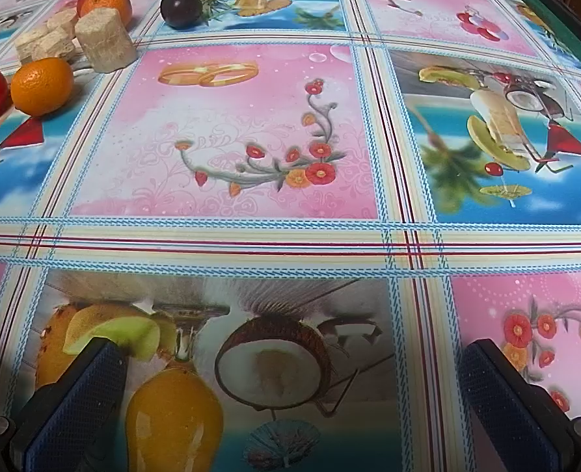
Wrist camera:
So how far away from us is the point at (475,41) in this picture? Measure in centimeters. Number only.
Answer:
22.8
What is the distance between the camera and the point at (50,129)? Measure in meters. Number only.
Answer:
0.173
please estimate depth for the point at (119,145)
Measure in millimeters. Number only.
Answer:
165
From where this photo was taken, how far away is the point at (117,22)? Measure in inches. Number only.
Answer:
7.1
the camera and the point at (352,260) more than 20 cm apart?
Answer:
no
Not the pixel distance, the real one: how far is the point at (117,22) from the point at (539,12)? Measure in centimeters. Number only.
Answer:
36.6
